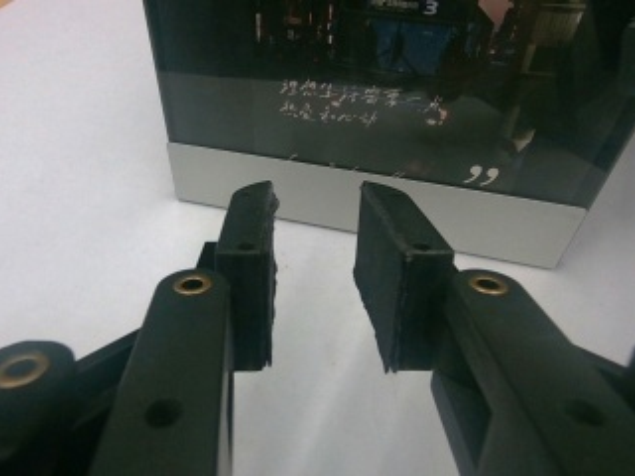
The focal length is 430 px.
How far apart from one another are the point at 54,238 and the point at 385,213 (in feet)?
0.51

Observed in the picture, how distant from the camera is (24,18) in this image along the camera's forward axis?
11.76 inches

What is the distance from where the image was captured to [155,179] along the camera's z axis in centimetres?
20.2

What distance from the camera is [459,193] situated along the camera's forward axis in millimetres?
160

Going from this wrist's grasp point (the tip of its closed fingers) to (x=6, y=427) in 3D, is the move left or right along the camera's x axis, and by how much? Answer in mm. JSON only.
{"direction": "left", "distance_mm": 34}

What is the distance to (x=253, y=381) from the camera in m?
0.14

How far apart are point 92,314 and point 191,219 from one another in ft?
0.18

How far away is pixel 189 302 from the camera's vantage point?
6.9 centimetres

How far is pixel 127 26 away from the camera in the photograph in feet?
0.95

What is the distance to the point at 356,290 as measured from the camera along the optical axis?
166 mm

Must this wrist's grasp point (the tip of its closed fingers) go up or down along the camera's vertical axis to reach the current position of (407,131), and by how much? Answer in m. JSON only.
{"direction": "up", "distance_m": 0.032}

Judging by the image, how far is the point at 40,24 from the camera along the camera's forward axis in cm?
29.3

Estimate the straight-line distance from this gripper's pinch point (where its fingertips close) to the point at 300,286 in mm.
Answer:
64

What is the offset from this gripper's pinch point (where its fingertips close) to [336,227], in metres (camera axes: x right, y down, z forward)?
(0.010, 0.000, 0.074)

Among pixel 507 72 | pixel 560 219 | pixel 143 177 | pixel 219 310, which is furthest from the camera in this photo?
pixel 143 177

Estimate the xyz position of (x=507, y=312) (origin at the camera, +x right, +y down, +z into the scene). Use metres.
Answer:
(0.030, 0.012, 0.071)

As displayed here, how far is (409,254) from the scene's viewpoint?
0.08 metres

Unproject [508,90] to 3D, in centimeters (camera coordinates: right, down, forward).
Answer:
(5.8, -4.5, 13.5)

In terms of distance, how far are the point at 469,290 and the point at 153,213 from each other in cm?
15.2

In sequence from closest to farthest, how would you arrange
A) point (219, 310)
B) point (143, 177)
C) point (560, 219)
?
point (219, 310)
point (560, 219)
point (143, 177)

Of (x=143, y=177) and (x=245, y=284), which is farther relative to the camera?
(x=143, y=177)

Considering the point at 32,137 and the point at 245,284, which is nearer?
the point at 245,284

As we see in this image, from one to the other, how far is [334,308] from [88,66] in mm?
224

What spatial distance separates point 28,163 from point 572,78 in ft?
0.77

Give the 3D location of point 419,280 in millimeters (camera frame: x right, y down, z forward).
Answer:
(19, 8, 81)

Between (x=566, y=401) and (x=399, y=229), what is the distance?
0.04 meters
